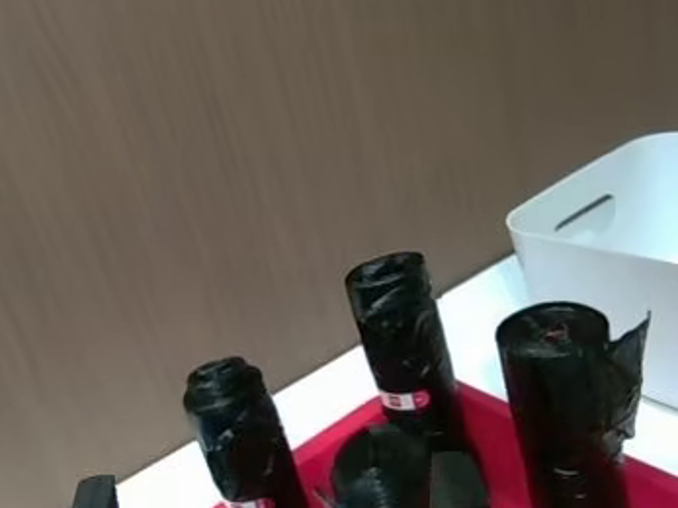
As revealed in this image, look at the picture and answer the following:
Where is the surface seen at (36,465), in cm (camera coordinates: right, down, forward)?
(-22.4, 15.7, 55.0)

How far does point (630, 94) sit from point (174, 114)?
512 mm

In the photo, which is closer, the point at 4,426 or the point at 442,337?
the point at 442,337

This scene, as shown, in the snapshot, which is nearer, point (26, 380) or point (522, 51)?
point (26, 380)

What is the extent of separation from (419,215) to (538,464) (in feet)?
1.232

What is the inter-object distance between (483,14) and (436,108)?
0.312 ft

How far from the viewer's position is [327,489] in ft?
1.517

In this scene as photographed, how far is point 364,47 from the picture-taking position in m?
0.637

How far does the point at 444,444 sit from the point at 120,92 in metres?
0.318

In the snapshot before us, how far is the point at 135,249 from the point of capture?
0.560m

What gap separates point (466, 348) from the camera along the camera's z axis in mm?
658

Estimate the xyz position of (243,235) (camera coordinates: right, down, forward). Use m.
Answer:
(-0.077, -0.015, 0.609)

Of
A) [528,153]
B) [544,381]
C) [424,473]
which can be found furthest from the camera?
[528,153]

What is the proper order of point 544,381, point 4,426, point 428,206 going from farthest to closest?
1. point 428,206
2. point 4,426
3. point 544,381

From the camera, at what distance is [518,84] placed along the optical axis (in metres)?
0.744

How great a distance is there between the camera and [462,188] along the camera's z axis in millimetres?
733

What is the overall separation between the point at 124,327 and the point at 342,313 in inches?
7.94

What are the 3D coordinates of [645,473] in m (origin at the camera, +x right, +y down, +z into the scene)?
(0.146, 0.106, 0.392)

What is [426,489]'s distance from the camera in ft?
0.938

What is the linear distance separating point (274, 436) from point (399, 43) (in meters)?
0.389

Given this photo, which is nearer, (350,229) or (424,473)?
(424,473)

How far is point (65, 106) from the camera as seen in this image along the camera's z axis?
0.508 metres

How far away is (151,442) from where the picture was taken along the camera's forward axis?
23.72 inches
